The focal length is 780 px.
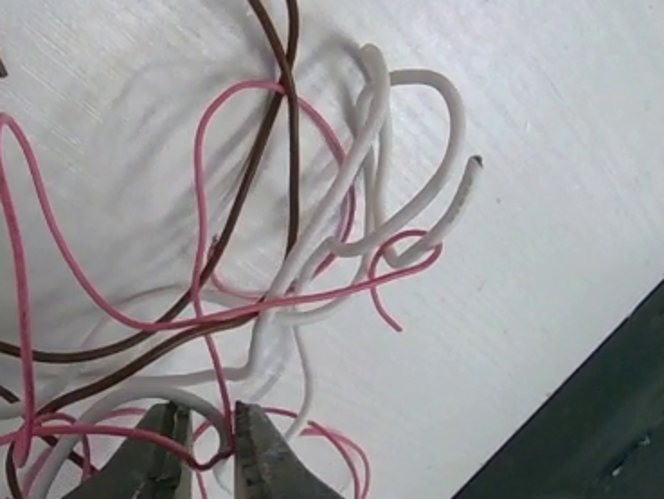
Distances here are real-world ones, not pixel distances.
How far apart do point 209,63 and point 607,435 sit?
0.217 meters

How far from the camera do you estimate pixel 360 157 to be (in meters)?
0.171

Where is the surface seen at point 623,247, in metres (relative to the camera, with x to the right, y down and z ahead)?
(0.083, 0.000, 0.240)

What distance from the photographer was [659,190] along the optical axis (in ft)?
0.772

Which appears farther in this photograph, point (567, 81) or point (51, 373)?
point (567, 81)

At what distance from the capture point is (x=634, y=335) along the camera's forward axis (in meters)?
0.269

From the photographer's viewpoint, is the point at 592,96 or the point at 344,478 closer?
the point at 592,96

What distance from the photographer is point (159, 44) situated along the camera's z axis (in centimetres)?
14.1

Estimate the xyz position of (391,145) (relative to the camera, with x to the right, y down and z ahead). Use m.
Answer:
(0.012, -0.023, 0.178)

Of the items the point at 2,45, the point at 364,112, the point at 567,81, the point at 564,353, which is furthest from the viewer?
the point at 564,353

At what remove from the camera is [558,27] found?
0.187m

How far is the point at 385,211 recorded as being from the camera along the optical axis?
0.187 metres

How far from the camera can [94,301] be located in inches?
6.23

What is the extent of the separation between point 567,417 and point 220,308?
0.151 meters

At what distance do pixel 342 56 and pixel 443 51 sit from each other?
0.080 ft

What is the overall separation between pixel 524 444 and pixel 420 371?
7.0cm

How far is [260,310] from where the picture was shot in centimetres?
17.7
